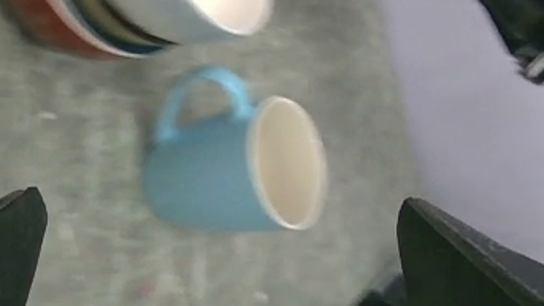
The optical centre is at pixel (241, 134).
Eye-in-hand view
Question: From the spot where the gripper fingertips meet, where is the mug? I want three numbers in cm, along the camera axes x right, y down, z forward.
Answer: (0.3, 0.1, 21.0)

